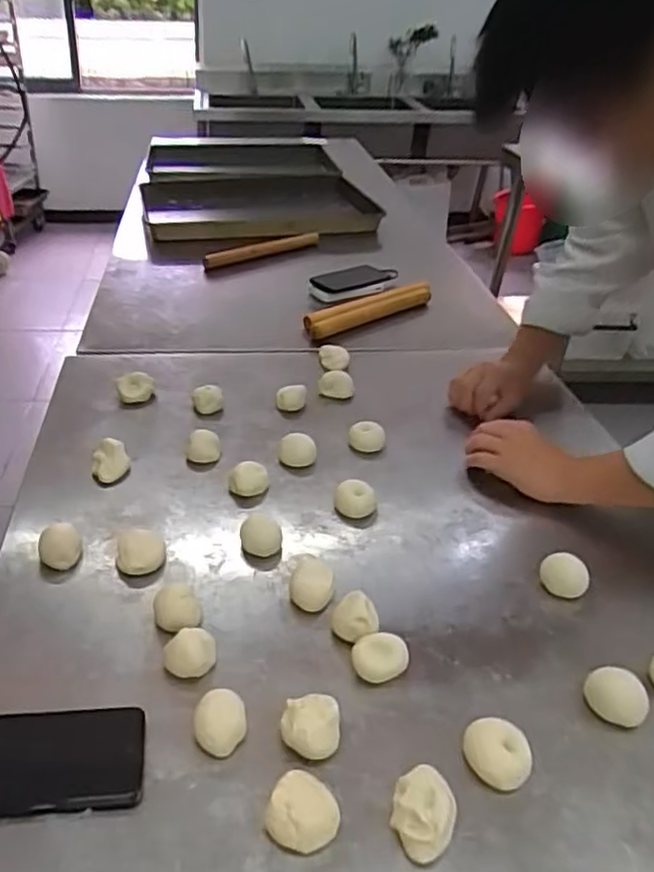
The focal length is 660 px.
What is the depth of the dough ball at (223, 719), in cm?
54.5
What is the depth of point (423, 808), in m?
0.47
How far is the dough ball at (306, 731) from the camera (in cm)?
54.0
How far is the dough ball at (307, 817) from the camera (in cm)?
48.6
